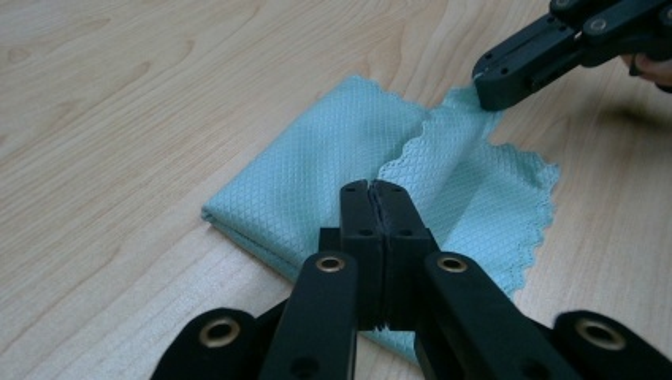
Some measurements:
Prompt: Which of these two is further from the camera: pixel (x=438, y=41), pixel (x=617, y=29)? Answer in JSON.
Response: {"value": "pixel (x=438, y=41)"}

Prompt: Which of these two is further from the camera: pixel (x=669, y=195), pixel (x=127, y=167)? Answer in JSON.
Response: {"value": "pixel (x=669, y=195)"}

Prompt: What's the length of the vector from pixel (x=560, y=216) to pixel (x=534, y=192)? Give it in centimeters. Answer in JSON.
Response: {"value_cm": 1.7}

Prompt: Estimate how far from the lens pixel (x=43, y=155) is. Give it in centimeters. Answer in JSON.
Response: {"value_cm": 16.7}

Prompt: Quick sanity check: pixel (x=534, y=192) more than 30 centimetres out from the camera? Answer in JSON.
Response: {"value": false}

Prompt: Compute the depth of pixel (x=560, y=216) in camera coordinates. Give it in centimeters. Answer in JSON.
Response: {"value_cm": 17.8}

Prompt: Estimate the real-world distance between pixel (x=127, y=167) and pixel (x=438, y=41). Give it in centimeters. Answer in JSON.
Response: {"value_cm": 22.5}

